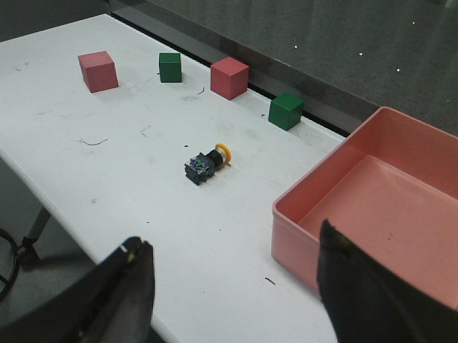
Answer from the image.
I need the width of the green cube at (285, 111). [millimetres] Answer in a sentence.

The green cube at (285, 111) has a width of 66 millimetres.

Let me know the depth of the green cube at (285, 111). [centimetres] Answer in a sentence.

Looking through the camera, the green cube at (285, 111) is about 67.1 centimetres away.

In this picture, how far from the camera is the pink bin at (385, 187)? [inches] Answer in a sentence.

The distance between the lens and the pink bin at (385, 187) is 23.2 inches.

